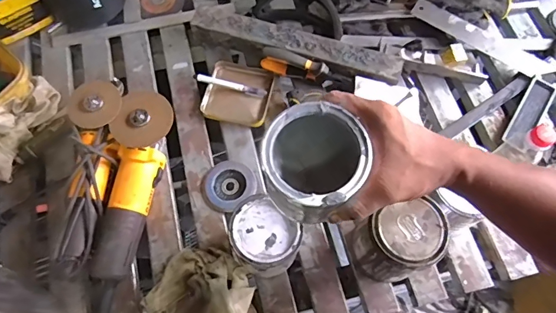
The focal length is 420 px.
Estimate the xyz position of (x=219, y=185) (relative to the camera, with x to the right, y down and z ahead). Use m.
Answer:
(-0.097, 0.048, 0.706)

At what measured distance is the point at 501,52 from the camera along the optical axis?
798mm

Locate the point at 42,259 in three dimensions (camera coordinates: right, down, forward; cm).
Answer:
(-37.8, 16.6, 67.7)

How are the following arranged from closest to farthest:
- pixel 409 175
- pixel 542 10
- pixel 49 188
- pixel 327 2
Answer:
1. pixel 409 175
2. pixel 49 188
3. pixel 327 2
4. pixel 542 10

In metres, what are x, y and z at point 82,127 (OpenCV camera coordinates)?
(-0.302, -0.044, 0.654)

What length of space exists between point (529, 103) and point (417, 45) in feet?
0.732

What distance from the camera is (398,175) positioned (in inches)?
15.63

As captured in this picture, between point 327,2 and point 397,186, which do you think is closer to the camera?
point 397,186

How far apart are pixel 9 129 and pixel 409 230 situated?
638 millimetres

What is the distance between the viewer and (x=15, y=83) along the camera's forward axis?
683 millimetres

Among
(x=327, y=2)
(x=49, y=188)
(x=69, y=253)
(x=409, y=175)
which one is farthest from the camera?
(x=327, y=2)

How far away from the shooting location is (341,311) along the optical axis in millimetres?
633

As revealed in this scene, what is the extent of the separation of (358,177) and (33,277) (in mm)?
561

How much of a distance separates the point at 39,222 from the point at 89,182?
138 mm

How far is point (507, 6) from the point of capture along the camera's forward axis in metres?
0.817

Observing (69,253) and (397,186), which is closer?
(397,186)

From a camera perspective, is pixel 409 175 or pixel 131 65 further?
pixel 131 65

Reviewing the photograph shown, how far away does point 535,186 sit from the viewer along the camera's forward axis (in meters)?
0.388

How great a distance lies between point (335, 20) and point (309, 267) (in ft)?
1.448

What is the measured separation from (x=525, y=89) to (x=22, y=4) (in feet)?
3.029

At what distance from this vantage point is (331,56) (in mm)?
756

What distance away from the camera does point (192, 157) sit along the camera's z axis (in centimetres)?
73.2

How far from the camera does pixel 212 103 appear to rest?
0.767m
